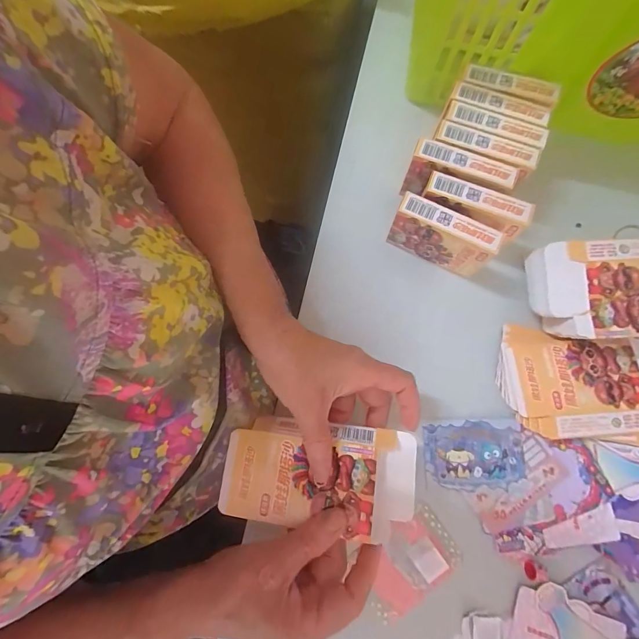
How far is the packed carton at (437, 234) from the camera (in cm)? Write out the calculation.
Edge pixels: (396, 212), (494, 256)
Physical span ≈ 10.0 cm
Apparent span = √((494 - 396)² + (256 - 212)²) = 107 px
Focal length ≈ 350 px
Distance = focal length × physical span / apparent span = 350 × 10.0 / 107 = 32.7 cm
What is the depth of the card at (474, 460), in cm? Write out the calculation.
Edge pixels: (423, 456), (524, 457)
Physical span ≈ 9.0 cm
Apparent span = √((524 - 423)² + (457 - 456)²) = 101 px
Distance = focal length × physical span / apparent span = 350 × 9.0 / 101 = 31.2 cm
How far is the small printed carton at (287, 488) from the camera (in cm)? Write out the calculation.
Edge pixels: (224, 469), (415, 491)
Physical span ≈ 15.0 cm
Apparent span = √((415 - 224)² + (491 - 469)²) = 192 px
Distance = focal length × physical span / apparent span = 350 × 15.0 / 192 = 27.3 cm
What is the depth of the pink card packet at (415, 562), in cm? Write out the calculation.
Edge pixels: (371, 604), (448, 532)
Physical span ≈ 8.9 cm
Apparent span = √((448 - 371)² + (604 - 532)²) = 105 px
Distance = focal length × physical span / apparent span = 350 × 8.9 / 105 = 29.7 cm
